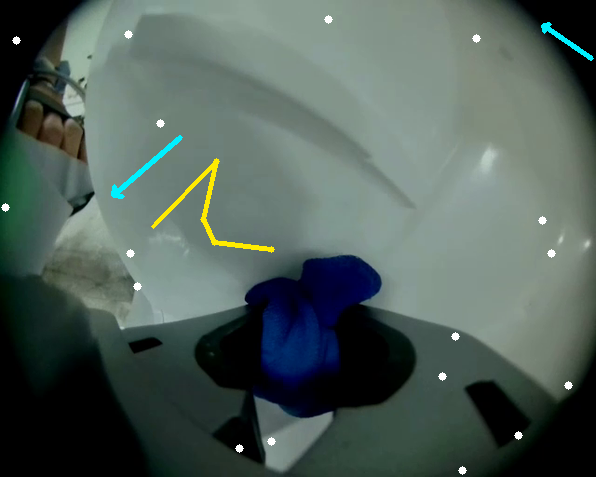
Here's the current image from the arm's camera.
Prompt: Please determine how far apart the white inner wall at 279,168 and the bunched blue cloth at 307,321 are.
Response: 96 millimetres

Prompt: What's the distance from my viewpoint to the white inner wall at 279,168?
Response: 81 millimetres

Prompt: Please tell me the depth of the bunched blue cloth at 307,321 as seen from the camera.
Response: 79 millimetres

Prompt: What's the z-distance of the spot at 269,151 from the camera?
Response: 78 millimetres

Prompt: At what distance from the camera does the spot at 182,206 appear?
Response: 74 millimetres

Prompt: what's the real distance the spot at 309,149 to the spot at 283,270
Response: 80 millimetres

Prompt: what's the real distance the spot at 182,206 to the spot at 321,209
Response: 91 millimetres

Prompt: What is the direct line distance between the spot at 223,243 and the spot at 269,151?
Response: 64 millimetres

